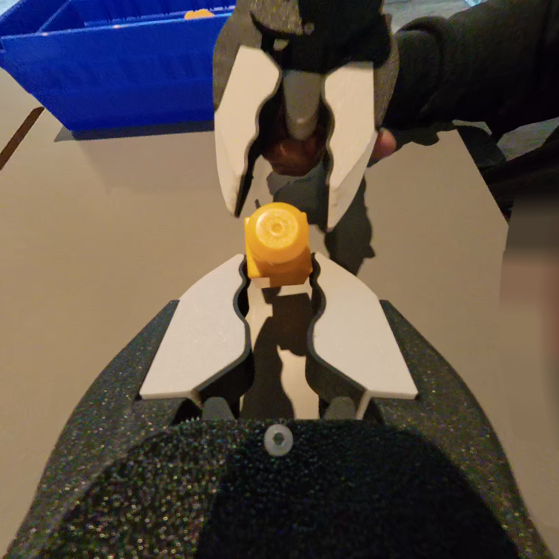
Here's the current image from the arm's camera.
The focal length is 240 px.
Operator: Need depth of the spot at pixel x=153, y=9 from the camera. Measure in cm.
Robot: 36.5 centimeters
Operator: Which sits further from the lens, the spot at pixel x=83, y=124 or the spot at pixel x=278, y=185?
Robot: The spot at pixel x=83, y=124
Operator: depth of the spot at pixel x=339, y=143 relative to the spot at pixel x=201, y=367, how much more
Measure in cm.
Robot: 5.5 centimeters
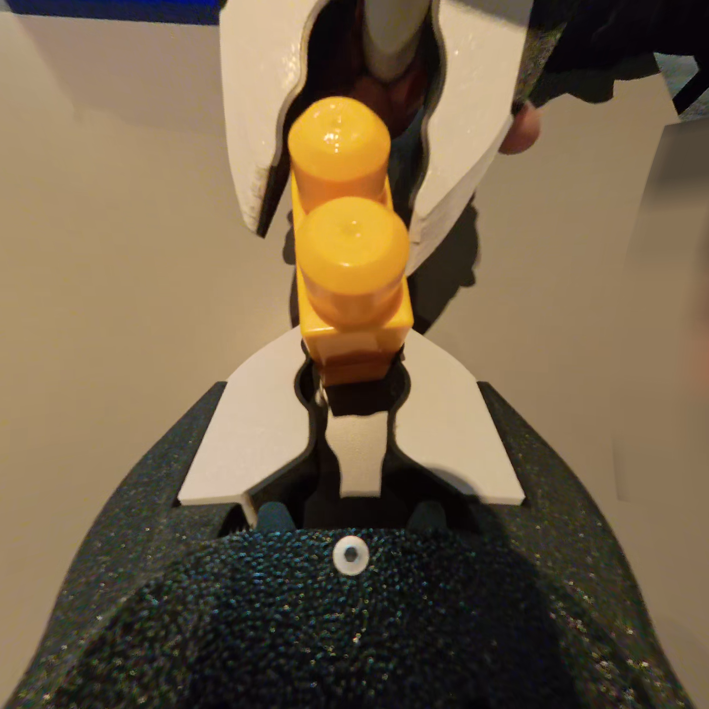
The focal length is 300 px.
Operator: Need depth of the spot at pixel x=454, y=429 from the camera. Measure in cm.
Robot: 7.9 centimeters
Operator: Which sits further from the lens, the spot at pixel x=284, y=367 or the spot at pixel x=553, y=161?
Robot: The spot at pixel x=553, y=161
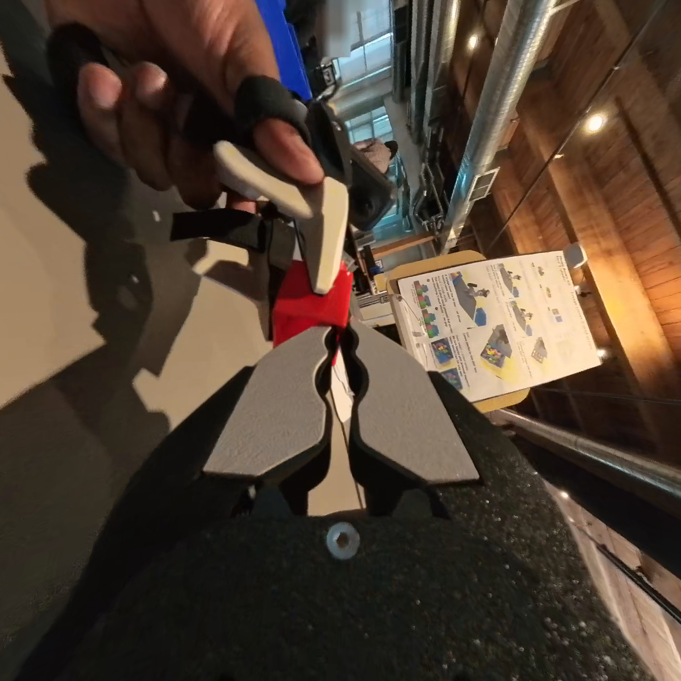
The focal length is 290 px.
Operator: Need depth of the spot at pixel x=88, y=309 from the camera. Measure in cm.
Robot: 12.8 centimeters
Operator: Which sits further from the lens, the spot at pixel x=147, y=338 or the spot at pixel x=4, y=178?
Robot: The spot at pixel x=147, y=338
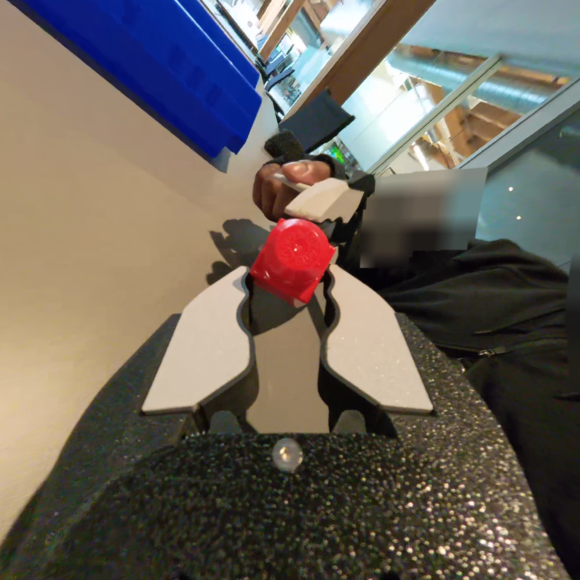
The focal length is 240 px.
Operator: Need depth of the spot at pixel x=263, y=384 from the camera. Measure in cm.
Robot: 19.0 centimeters
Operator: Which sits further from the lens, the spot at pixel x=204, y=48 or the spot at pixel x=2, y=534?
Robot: The spot at pixel x=204, y=48
